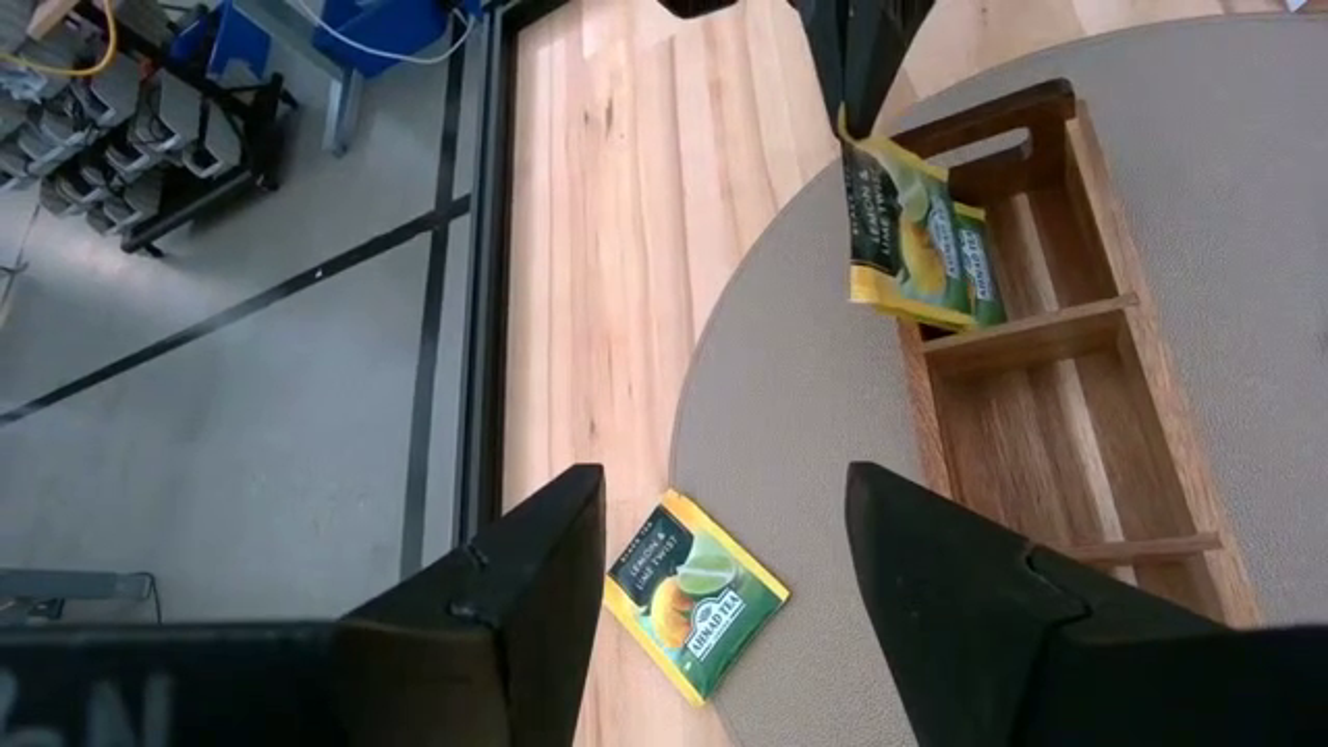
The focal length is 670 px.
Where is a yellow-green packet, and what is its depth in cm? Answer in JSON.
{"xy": [694, 594], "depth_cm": 30.3}
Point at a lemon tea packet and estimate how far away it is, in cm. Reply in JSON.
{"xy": [905, 266], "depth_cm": 24.1}
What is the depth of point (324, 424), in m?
1.914
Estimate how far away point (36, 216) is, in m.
3.725
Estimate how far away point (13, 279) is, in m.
3.721
